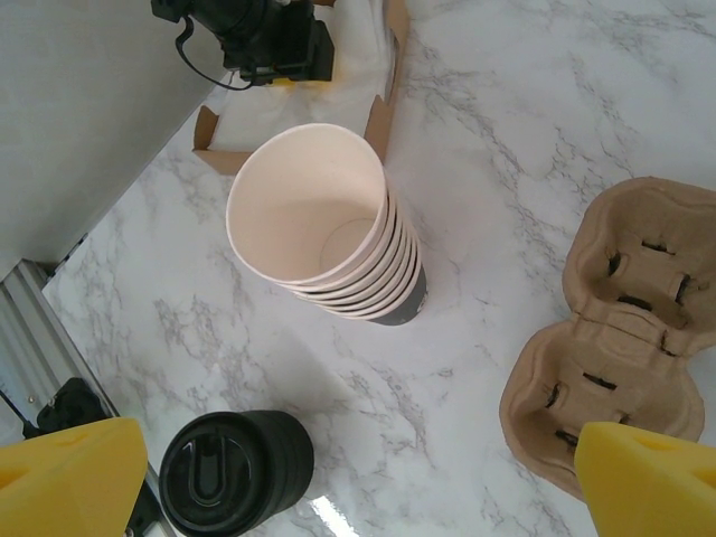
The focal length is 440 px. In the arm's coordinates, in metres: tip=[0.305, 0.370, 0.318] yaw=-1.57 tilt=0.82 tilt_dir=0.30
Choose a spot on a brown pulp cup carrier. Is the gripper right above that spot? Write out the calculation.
Brown pulp cup carrier: at (640, 271)
Going straight down, the gripper lands at: (471, 431)
Offset right in the image ≈ 0.134 m
Offset up in the image ≈ 0.111 m
Image right, in the arm's axes = (cos(yaw), sin(yaw)) = (cos(-1.57), sin(-1.57)) = (0.001, -1.000)
Image up, in the arm's axes = (-sin(yaw), cos(yaw)) = (1.000, 0.001)
Move = offset right × image right + offset up × image up = 0.134 × (0.001, -1.000) + 0.111 × (1.000, 0.001) = (0.111, -0.134) m
New position = tip + move = (0.305, 0.370) + (0.111, -0.134) = (0.416, 0.236) m
Length of the move = √(0.111² + (-0.134)²) = 0.174 m
Lined up (within 0.02 m)? 0.174 ≥ 0.02, so no
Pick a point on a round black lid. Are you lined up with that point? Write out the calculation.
Round black lid: at (215, 464)
Going straight down, the gripper lands at: (471, 431)
Offset right in the image ≈ -0.172 m
Offset up in the image ≈ -0.023 m
Image right, in the arm's axes = (cos(yaw), sin(yaw)) = (cos(-1.57), sin(-1.57)) = (0.001, -1.000)
Image up, in the arm's axes = (-sin(yaw), cos(yaw)) = (1.000, 0.001)
Move = offset right × image right + offset up × image up = -0.172 × (0.001, -1.000) + (-0.023) × (1.000, 0.001) = (-0.023, 0.172) m
New position = tip + move = (0.305, 0.370) + (-0.023, 0.172) = (0.282, 0.542) m
Length of the move = √((-0.023)² + 0.172²) = 0.174 m
Lined up (within 0.02 m)? 0.174 ≥ 0.02, so no
